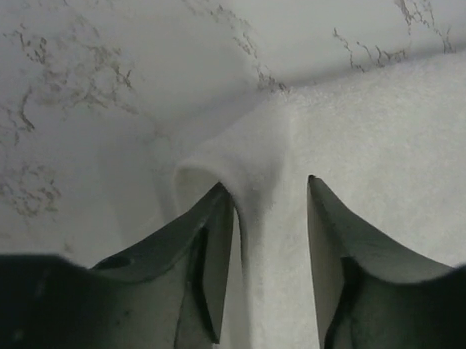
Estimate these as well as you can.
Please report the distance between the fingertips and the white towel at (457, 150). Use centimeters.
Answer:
~14.0 cm
